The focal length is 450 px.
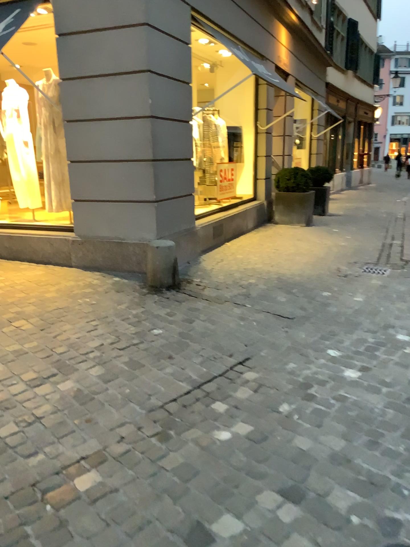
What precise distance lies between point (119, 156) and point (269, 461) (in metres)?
3.49

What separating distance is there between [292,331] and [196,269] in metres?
1.81

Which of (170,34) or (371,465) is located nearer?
(371,465)

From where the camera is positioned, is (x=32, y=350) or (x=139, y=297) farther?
(x=139, y=297)

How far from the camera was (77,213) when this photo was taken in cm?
495

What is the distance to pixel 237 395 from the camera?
2.50 m

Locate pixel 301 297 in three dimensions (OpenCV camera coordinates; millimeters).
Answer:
(887, 270, 4133)

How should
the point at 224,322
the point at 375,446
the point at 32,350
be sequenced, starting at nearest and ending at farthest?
1. the point at 375,446
2. the point at 32,350
3. the point at 224,322

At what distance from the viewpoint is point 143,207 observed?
468 cm

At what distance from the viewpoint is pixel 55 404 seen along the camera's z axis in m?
2.42

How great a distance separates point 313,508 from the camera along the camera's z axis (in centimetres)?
165

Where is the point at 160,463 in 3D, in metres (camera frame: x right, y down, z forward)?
(-0.19, 0.84, 1.93)

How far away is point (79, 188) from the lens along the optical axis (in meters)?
4.84

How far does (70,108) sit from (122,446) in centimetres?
369

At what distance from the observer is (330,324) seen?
348cm

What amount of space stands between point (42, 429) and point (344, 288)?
10.1 ft

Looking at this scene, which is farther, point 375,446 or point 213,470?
point 375,446

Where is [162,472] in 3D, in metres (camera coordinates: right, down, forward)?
(-0.17, 0.85, 1.87)

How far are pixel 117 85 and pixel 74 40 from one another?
0.62 metres

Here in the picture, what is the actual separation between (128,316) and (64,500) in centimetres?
199

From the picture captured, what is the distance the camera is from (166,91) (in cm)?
457

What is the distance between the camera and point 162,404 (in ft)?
7.97

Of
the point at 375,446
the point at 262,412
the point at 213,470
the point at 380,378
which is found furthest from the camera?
the point at 380,378
